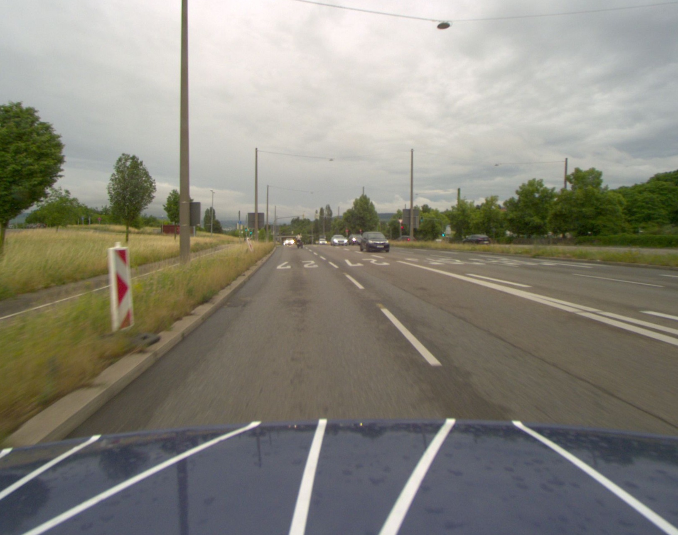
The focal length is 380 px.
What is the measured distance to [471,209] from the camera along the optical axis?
249ft

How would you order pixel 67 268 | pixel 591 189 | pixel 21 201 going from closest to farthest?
pixel 67 268
pixel 21 201
pixel 591 189

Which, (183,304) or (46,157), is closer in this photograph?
(183,304)

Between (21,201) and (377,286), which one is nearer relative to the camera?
(377,286)

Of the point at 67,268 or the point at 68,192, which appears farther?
the point at 68,192

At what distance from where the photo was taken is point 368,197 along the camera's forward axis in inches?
2873

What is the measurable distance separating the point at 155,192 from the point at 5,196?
49.0ft

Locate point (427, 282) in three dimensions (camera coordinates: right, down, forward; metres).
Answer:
(2.73, 0.42, 12.00)

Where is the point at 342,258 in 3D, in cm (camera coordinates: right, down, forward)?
(17, -60, 2393)

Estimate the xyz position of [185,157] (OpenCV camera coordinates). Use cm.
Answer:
(-571, -407, 1342)

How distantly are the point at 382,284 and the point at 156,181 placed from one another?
25.4 meters

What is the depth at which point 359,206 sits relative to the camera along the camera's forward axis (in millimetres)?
71049

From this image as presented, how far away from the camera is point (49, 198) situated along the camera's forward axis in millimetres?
16853

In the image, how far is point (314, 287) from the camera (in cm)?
1100

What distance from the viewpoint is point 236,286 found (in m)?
10.8

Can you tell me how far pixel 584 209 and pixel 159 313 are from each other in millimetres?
51957

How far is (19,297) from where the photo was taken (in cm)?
1132

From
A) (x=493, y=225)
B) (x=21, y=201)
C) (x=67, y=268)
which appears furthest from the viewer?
(x=493, y=225)

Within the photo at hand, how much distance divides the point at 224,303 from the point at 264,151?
37.9 m

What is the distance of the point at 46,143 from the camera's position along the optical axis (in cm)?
1624

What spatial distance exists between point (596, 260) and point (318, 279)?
633 inches

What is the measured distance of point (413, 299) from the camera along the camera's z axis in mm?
9081

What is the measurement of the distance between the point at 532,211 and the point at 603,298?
51611mm
